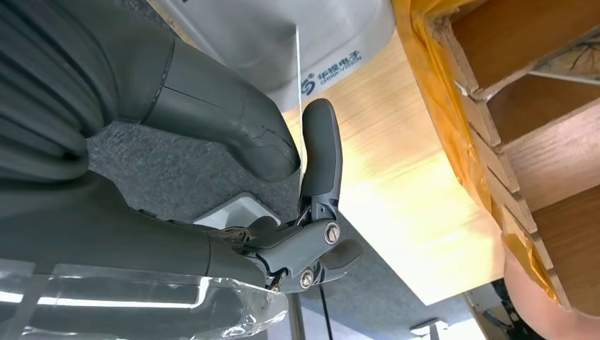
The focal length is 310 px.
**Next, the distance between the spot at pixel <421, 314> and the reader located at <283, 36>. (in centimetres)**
338.2

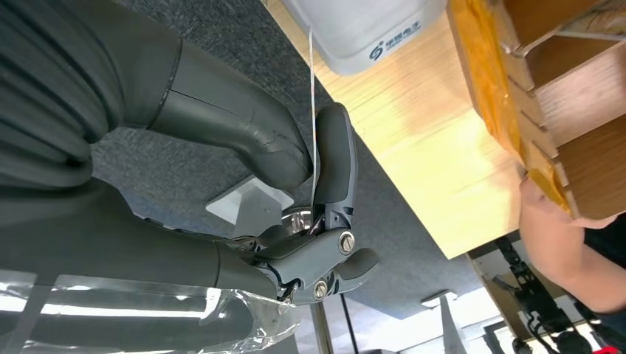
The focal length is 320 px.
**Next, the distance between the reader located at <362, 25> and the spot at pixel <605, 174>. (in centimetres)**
20.3

